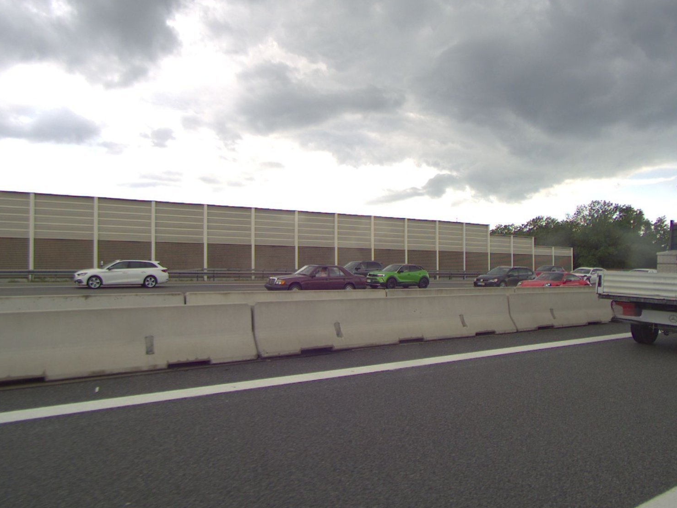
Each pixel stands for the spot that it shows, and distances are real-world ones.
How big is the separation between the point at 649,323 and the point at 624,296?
0.51m

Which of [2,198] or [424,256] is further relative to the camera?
[424,256]

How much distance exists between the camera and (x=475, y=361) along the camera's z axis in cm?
683

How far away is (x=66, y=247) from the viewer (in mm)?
30689

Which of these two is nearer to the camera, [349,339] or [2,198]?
[349,339]

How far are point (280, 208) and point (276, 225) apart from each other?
150 cm

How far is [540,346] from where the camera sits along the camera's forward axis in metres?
7.81

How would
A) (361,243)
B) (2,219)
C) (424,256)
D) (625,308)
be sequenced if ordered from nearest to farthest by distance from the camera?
(625,308), (2,219), (361,243), (424,256)

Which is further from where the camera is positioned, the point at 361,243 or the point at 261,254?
the point at 361,243

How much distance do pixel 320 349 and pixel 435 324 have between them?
2.57 m

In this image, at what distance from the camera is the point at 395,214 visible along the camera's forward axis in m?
45.3

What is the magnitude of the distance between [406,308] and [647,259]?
13.6 ft

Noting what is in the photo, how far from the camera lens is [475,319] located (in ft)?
30.9

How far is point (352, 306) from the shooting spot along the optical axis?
7.81 metres

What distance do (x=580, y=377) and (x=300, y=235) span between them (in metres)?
34.7

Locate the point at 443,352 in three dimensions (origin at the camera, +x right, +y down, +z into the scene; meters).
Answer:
(1.64, 1.49, 7.19)

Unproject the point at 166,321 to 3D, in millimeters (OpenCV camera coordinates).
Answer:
(-2355, 885, 6029)

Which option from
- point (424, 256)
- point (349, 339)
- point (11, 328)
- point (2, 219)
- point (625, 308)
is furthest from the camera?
point (424, 256)

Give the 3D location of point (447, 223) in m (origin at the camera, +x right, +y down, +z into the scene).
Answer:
(11.55, -3.13, 48.84)

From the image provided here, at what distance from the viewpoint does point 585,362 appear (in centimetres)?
695

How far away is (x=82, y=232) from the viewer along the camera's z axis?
103 feet

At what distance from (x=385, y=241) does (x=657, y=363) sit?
3777 cm

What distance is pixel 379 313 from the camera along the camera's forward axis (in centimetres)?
812
